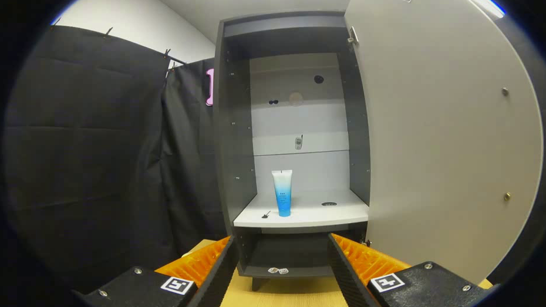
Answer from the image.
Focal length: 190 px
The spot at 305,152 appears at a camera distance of 26.6 in.
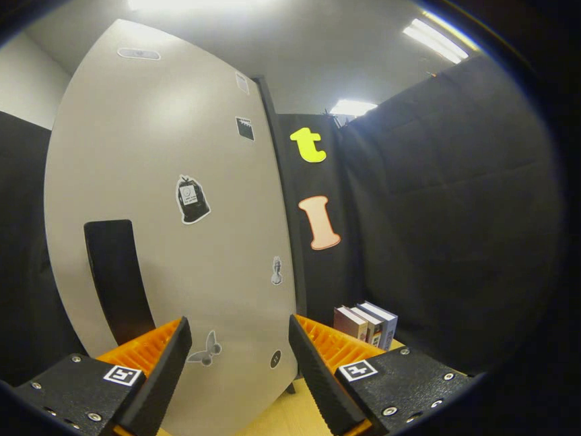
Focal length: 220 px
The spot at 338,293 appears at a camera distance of 45.0 in.
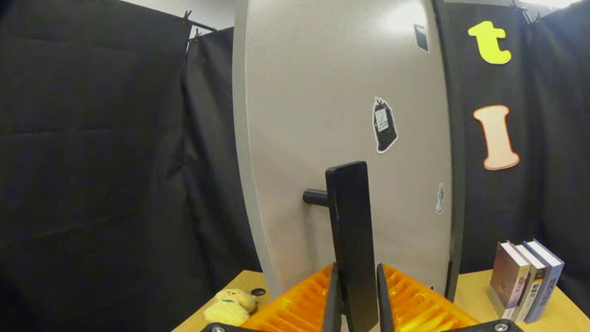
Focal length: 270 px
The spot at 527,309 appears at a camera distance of 14.7 in.
